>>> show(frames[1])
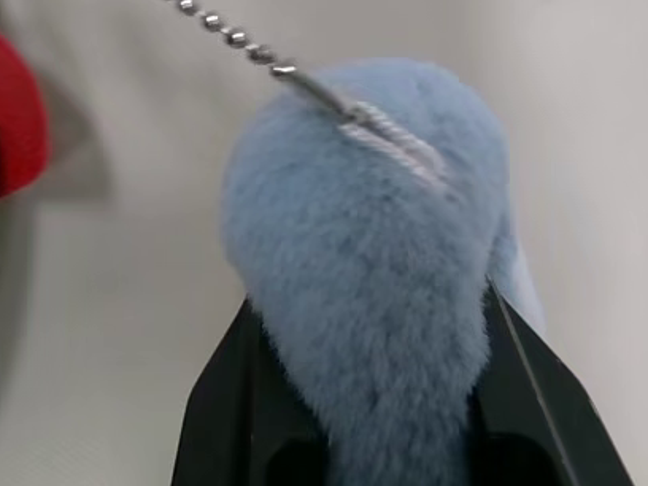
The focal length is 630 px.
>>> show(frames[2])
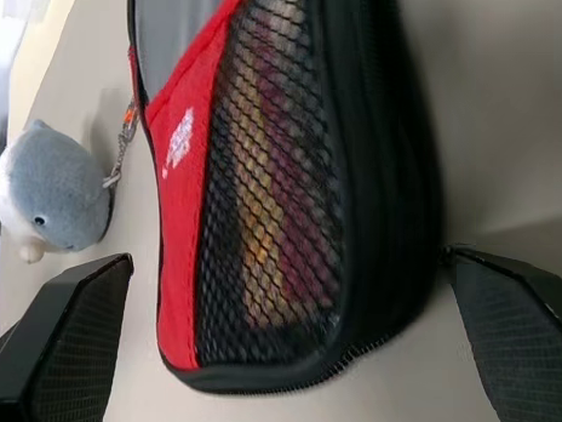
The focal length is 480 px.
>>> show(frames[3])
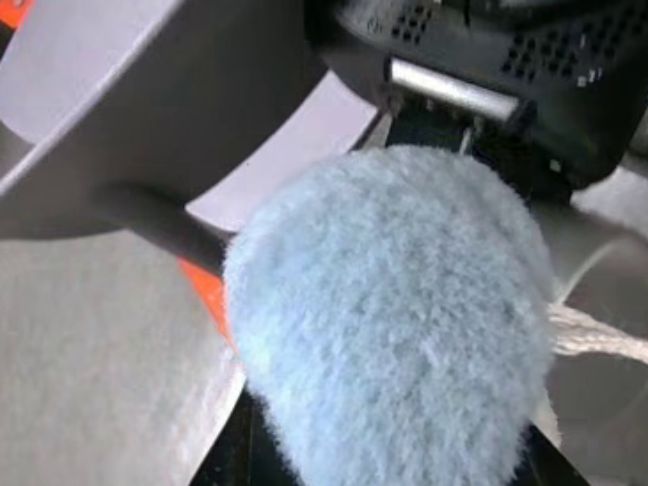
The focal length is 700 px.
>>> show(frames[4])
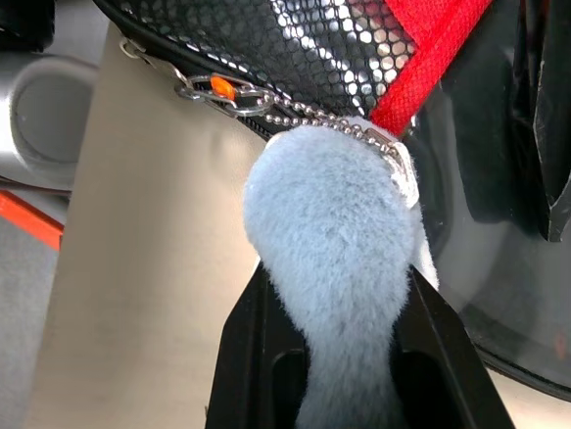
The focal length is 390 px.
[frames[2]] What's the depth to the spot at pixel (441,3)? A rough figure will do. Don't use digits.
one hundred twenty-three millimetres
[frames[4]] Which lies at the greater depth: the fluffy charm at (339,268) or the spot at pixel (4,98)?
the spot at pixel (4,98)
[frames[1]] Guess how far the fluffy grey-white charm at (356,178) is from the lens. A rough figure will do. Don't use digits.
sixty-seven millimetres
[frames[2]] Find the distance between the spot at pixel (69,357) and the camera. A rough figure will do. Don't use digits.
sixty-six millimetres
